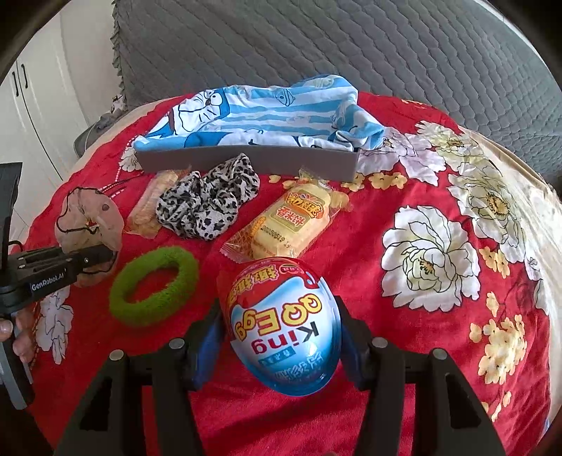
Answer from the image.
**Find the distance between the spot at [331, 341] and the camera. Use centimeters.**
8

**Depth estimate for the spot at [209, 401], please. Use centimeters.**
10

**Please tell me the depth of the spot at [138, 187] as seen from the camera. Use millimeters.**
253

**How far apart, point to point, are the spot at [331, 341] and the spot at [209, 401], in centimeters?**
9

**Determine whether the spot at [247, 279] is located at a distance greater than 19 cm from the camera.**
No

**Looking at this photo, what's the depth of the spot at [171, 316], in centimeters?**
14

